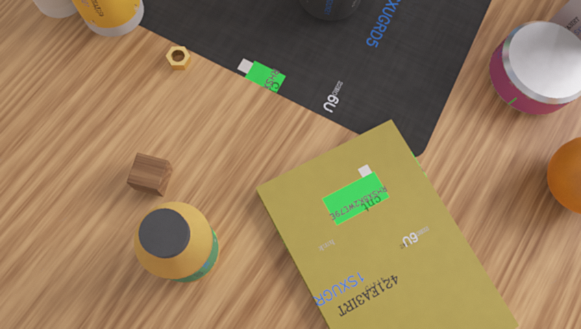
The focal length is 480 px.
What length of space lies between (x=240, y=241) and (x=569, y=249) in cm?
29.1

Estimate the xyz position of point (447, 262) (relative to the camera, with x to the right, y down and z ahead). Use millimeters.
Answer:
(132, 82, 404)

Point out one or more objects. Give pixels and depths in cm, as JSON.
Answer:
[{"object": "can", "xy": [537, 68], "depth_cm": 43.6}, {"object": "cube", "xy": [150, 174], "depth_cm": 39.4}, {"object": "nut", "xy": [177, 52], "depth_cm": 44.9}, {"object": "book", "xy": [380, 241], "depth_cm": 40.5}]

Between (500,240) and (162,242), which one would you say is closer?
(162,242)

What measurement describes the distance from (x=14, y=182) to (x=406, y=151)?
0.342m

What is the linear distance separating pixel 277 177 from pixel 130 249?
0.137 metres

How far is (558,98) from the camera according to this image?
0.429 metres

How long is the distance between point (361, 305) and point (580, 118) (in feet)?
0.929

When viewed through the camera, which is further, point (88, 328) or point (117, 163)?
point (117, 163)

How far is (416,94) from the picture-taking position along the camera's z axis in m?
0.459

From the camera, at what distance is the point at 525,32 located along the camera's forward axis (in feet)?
1.461

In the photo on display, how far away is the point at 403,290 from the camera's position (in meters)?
0.395

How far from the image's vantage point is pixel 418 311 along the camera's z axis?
391 millimetres

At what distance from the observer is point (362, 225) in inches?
16.06

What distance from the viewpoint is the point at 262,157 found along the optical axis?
17.00 inches

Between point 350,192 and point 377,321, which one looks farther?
point 350,192

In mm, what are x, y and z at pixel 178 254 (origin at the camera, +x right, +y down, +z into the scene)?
(-71, 57, 305)

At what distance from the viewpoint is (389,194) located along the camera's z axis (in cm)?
41.7
